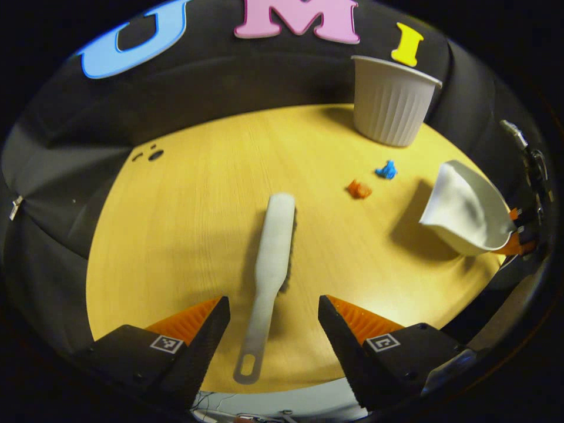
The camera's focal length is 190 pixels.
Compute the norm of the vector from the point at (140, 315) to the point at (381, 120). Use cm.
61.5

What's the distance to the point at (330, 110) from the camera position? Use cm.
49.6

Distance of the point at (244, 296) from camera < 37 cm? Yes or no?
Yes.

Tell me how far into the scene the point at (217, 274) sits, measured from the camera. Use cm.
22.9

